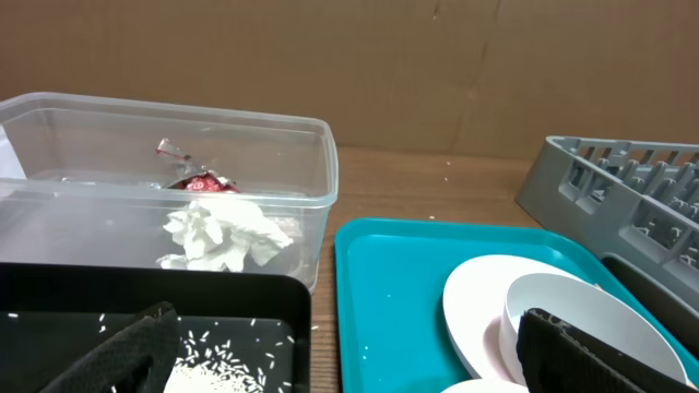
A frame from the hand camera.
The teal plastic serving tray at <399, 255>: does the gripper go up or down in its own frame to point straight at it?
Down.
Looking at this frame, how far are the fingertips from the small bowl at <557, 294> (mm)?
Roughly 287 mm.
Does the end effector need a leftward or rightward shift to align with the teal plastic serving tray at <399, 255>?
Right.
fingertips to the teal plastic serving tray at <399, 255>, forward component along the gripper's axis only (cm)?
Roughly 24.5 cm.
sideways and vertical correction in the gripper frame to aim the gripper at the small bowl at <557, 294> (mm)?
182 mm right, 141 mm down.
